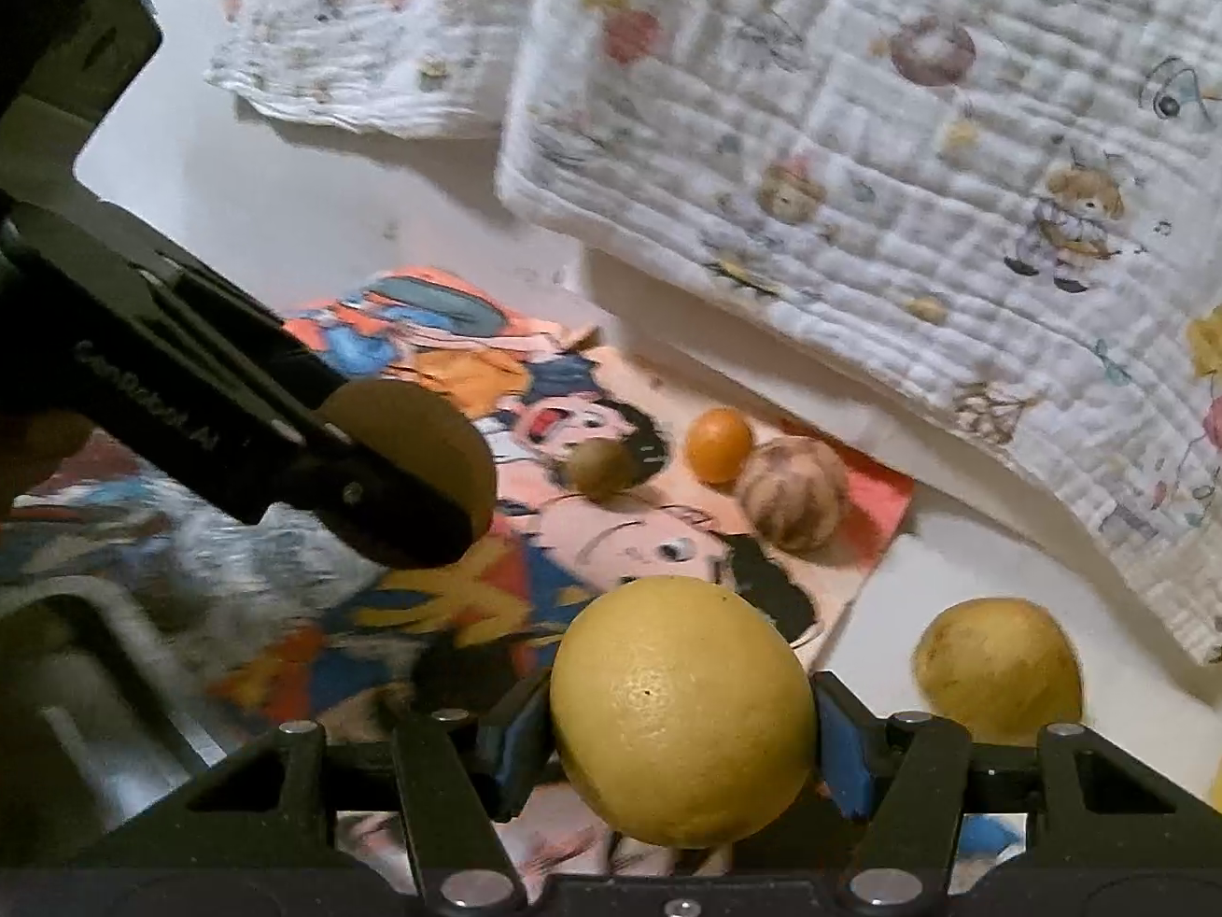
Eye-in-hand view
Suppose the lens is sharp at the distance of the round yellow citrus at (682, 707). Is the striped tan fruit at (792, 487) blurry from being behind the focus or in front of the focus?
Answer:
behind the focus
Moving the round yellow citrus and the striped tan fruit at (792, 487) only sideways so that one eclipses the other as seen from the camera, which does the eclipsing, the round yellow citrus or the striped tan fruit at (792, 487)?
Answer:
the round yellow citrus
